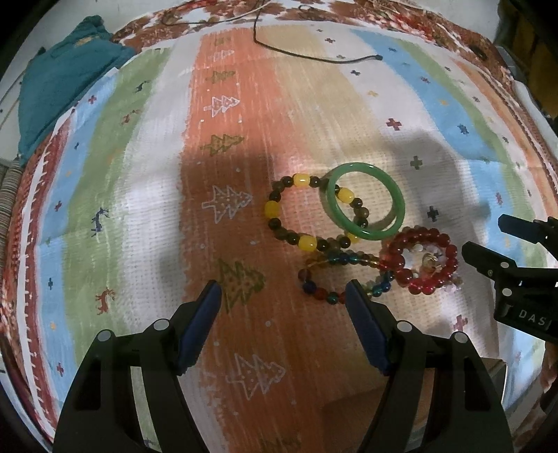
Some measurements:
Question: Which is nearer in depth, the spot at [279, 392] or the spot at [418, 152]? Tell me briefly.
Answer: Going with the spot at [279, 392].

Question: need distance the spot at [418, 152] to the spot at [286, 247]
Round it. Answer in a sentence.
Answer: I'd say 7 inches.

Question: From where this photo was taken, how far away is the spot at [182, 182]? Round it. Answer in a sentence.
Answer: Its depth is about 7 inches.

Question: distance between the spot at [182, 182] and the spot at [462, 231]? Round it. Tell me briefly.
Answer: Approximately 11 inches.

Question: Quick one: depth of the spot at [391, 243]? Round it. Answer in a sentence.
Answer: It's 6 inches away.

Question: the spot at [348, 277] further than 12 inches from cam
Answer: no

Question: Depth to the spot at [286, 247], please. Round it. Tell me briefly.
Answer: Estimated at 6 inches.

Question: does the spot at [462, 231] exceed 4.3 inches in distance from the camera
Answer: yes

